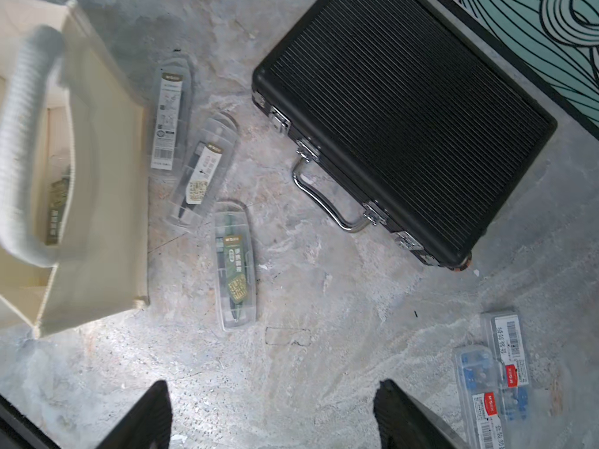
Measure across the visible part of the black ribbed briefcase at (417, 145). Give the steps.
Actual span ~ 30.8 cm
Edge pixels: (290, 29), (494, 216)
Apparent span = sqrt((494 - 290)**2 + (216 - 29)**2) = 277 px
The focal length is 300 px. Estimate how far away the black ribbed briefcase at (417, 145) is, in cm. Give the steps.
Depth = focal length * actual span / apparent span = 300 * 30.8 / 277 = 33.4 cm
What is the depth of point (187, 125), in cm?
37.6
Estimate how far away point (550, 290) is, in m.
0.409
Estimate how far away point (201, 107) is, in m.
0.384
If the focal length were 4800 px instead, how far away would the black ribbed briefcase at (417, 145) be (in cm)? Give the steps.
Depth = focal length * actual span / apparent span = 4800 * 30.8 / 277 = 533.7 cm
